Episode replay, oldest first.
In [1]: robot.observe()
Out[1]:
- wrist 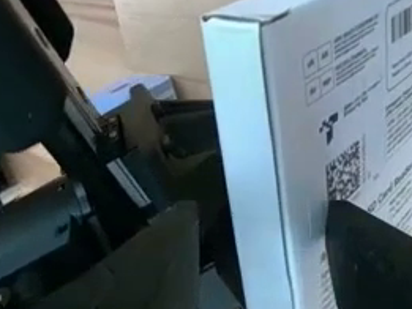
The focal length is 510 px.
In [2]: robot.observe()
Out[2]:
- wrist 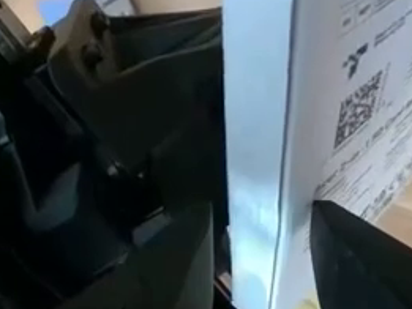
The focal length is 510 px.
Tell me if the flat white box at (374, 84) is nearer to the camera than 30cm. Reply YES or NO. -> YES
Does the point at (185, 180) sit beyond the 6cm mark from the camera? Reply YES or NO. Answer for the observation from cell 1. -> YES
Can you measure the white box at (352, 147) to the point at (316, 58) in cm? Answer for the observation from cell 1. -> 2.6cm
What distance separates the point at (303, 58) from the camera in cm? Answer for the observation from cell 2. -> 7.8cm
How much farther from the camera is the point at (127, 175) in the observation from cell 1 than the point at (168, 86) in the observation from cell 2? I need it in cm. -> 2.0cm
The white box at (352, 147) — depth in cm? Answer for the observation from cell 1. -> 10.7cm
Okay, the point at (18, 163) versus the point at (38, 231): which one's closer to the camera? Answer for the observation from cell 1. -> The point at (38, 231)
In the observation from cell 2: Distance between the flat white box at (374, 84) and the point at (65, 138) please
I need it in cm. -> 7.4cm
